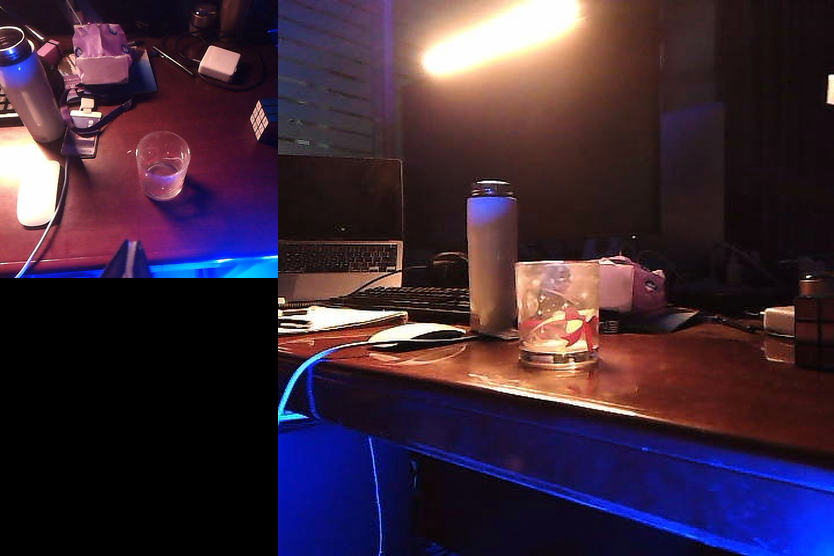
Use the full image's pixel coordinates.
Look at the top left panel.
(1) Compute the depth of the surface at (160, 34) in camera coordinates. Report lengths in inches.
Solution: around 27.4 inches
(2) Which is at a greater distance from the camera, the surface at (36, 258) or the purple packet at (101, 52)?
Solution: the purple packet at (101, 52)
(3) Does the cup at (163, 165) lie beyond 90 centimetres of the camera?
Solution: nope
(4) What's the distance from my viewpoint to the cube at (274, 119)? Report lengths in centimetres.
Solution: around 44.6 centimetres
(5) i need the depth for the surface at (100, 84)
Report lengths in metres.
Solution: around 0.558 metres
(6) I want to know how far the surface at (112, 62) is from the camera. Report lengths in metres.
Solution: around 0.518 metres
